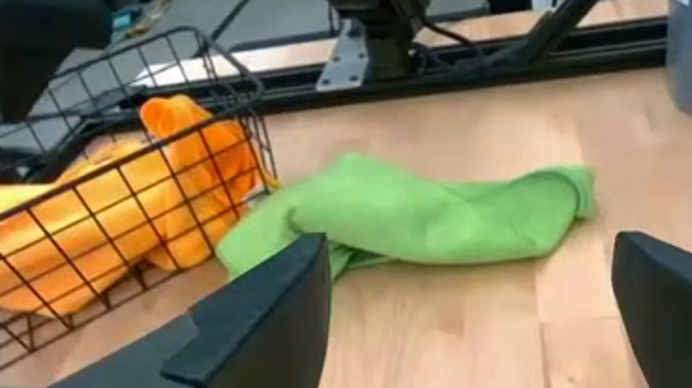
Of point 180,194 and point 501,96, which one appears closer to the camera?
point 180,194

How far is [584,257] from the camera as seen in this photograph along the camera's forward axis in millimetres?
409

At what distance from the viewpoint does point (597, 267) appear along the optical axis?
40.0cm

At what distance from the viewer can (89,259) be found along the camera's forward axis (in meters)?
0.458

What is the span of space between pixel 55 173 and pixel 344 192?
38.9 cm

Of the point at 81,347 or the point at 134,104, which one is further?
the point at 134,104

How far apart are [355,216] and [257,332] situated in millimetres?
352

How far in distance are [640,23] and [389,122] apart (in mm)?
287

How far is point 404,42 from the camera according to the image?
24.33 inches

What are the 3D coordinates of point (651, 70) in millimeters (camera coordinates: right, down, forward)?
(306, -124, 573)

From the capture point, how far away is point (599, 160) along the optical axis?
0.486 m

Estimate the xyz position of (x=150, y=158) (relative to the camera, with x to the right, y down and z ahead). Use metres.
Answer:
(-0.138, -0.026, 0.453)

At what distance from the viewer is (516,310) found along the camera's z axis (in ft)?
1.281

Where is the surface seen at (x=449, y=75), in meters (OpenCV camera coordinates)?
(0.109, -0.124, 0.625)

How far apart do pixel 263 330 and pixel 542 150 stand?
47.6 centimetres

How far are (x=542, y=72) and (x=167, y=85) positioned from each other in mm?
456

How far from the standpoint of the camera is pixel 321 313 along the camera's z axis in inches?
4.02

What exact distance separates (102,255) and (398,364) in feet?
0.755

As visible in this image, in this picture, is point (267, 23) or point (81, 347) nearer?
point (81, 347)

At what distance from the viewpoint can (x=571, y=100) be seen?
567 millimetres

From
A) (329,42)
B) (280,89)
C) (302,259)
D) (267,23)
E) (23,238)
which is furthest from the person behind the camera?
(267,23)

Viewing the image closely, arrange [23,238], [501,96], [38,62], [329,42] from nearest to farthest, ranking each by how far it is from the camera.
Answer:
[38,62], [23,238], [501,96], [329,42]

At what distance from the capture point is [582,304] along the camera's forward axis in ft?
1.246
